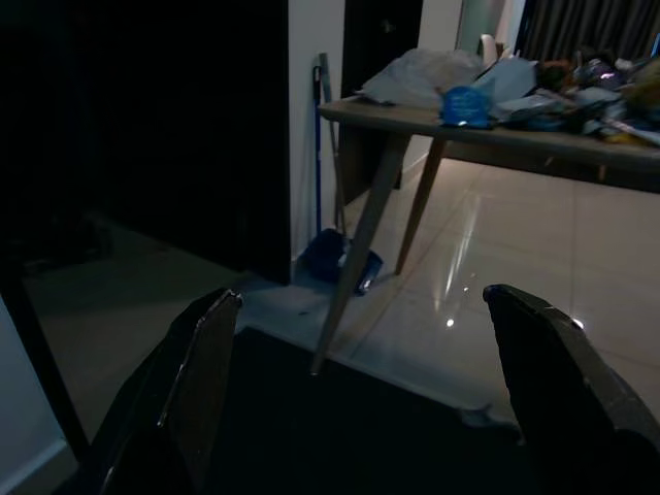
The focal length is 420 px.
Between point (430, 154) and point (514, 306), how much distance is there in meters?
1.210

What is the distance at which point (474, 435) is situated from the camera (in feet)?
3.173

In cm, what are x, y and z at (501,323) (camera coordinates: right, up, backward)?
(4.0, -1.9, -10.1)

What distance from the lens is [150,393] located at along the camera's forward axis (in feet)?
0.228

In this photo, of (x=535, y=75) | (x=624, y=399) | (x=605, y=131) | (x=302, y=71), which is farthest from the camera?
(x=302, y=71)

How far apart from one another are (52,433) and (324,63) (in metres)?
1.159

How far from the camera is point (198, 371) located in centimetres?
8.0

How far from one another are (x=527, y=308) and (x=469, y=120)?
676mm

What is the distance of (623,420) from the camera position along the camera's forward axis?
6.4 cm

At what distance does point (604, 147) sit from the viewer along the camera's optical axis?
25.04 inches

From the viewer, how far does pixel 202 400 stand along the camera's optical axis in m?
0.081

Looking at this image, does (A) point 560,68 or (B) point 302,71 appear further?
(B) point 302,71

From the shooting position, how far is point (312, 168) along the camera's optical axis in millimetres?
1424

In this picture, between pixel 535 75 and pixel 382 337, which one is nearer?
pixel 535 75

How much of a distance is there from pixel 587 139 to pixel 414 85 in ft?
1.095

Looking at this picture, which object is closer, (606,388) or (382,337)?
(606,388)

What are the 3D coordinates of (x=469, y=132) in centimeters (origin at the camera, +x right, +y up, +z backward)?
(22.4, 18.7, -69.6)

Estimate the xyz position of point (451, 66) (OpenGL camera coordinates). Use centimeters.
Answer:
(24.2, 37.1, -87.1)

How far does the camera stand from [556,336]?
3.14 inches

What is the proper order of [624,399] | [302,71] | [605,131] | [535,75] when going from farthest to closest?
1. [302,71]
2. [535,75]
3. [605,131]
4. [624,399]

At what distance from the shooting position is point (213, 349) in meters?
0.090

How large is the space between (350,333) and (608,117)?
856 millimetres
